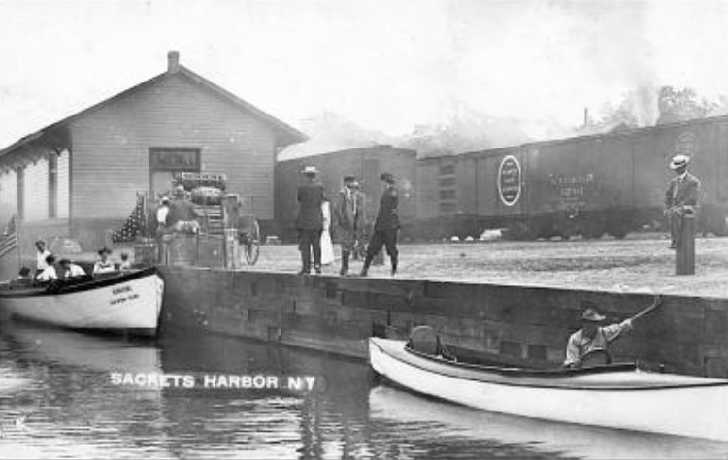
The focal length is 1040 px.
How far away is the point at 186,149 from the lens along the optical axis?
33188 mm

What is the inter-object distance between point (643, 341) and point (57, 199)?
26.2m

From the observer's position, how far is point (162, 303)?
21281 mm

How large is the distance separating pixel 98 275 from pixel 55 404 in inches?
336

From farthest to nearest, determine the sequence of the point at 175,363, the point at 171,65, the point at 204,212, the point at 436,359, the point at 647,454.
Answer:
the point at 171,65
the point at 204,212
the point at 175,363
the point at 436,359
the point at 647,454

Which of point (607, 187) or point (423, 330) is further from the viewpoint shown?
point (607, 187)

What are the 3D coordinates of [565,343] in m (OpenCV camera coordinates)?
(2.30, 1.29, 11.84)

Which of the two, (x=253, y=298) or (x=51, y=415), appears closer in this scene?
(x=51, y=415)

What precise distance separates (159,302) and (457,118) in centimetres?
5743

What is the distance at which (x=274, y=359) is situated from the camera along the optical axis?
54.3ft

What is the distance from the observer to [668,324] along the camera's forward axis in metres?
10.5

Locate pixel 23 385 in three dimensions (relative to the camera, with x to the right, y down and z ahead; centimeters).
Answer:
(-472, 216, 1435)

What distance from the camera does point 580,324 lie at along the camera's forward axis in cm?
1148

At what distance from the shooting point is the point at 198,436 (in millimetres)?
10617

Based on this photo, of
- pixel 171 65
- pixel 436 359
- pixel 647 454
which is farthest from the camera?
pixel 171 65

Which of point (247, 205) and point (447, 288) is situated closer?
point (447, 288)

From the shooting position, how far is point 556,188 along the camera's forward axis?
27953 mm

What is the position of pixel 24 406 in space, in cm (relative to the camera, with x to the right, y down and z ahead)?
(-411, 213, 1254)

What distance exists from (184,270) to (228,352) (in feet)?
12.1

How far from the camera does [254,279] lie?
18406 mm

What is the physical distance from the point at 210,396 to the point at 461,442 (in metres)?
4.25

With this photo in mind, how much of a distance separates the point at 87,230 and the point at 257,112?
6733mm

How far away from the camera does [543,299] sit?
1212 centimetres
